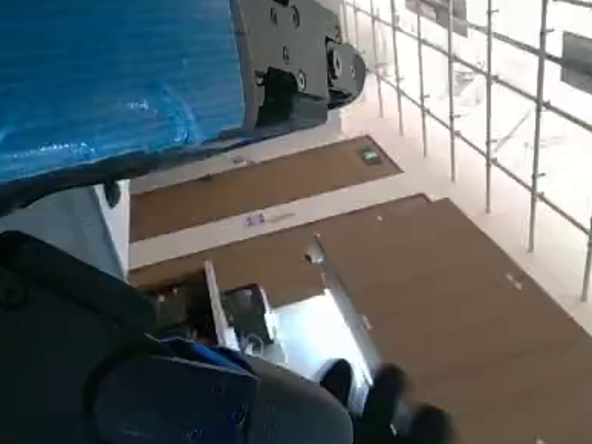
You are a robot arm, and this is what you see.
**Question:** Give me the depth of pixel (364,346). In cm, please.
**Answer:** 246.5 centimeters.

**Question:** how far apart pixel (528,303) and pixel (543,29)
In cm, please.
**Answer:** 127.6 centimeters.

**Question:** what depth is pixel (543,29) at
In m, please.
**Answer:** 2.882 meters.

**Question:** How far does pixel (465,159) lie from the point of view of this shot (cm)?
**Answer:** 371.9 centimeters.

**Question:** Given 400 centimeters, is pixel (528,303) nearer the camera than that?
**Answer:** Yes.

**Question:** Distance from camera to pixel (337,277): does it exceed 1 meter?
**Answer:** Yes.

